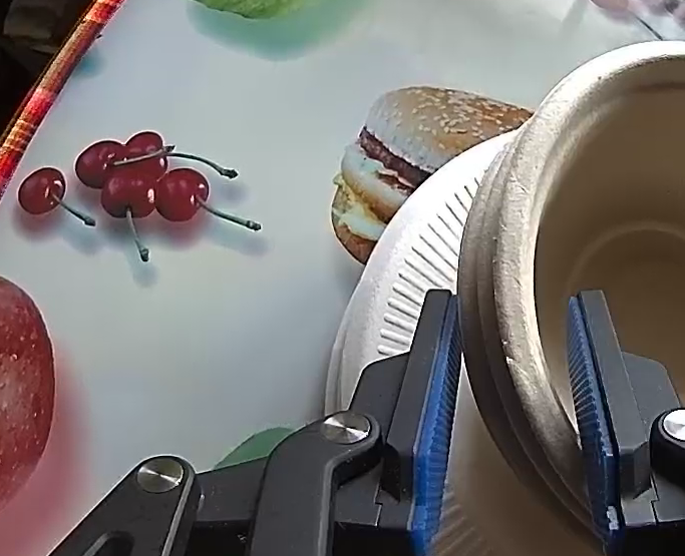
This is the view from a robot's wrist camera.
Operator: Determine whether the spot at (227,523) or the spot at (522,434) is closer to the camera.
Robot: the spot at (227,523)
Operator: Estimate depth: the spot at (359,159). Roughly is fine.
Robot: 8 inches
Operator: Camera-to-spot at (52,485) range? Roughly is fine.
Robot: 7 inches
Operator: What's the distance from my viewpoint to the spot at (326,57)? Roughly is fine.
Robot: 9 inches
Operator: Work out how far the spot at (237,505) is from the camera's viewpoint. Roughly is fine.
Robot: 3 inches
Operator: What is the direct line distance between the spot at (522,434) and the spot at (237,505)? Roughly is fine.
Robot: 2 inches
Operator: The spot at (52,485) from the spot at (451,476), distance? Roughly is fine.
Robot: 5 inches
Operator: Work out how far the spot at (326,57) is from the spot at (359,159). Roughly is fine.
Robot: 2 inches
